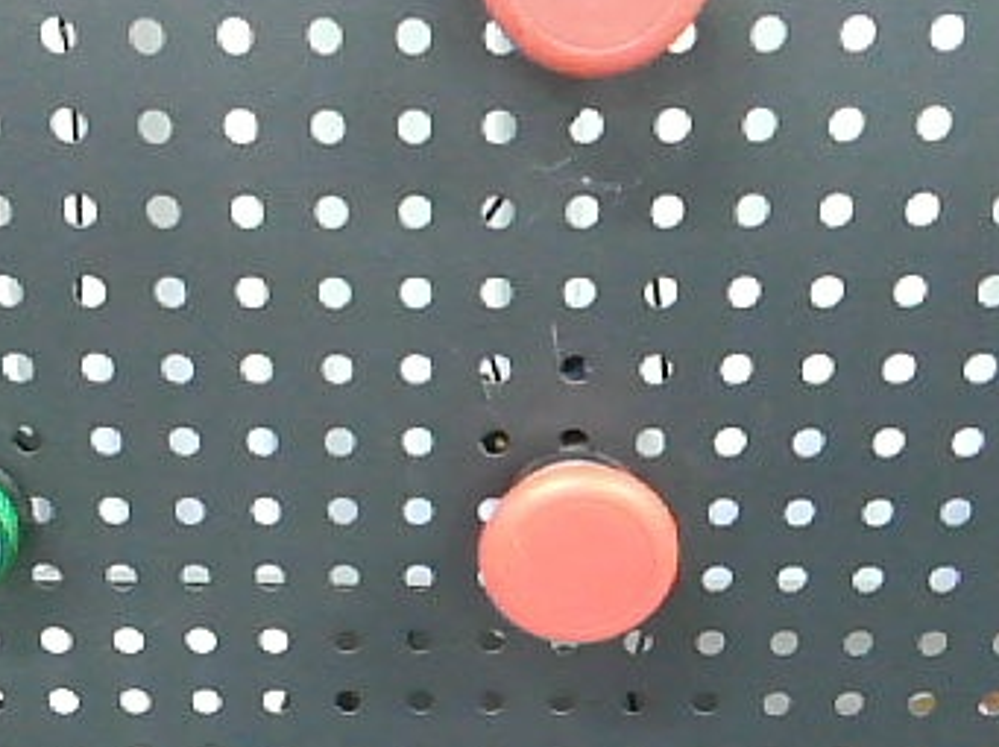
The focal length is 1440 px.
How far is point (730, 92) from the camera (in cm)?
26.1
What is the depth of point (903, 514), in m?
0.298
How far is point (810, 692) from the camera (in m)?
0.317
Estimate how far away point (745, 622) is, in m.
0.308
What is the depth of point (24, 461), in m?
0.295
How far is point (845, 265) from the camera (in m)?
0.275
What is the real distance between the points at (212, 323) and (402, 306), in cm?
3.7
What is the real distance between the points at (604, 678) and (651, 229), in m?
0.099
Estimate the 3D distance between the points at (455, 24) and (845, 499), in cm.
12.2
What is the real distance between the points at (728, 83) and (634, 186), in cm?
2.4
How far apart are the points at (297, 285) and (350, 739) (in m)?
0.105
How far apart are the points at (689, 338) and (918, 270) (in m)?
0.045
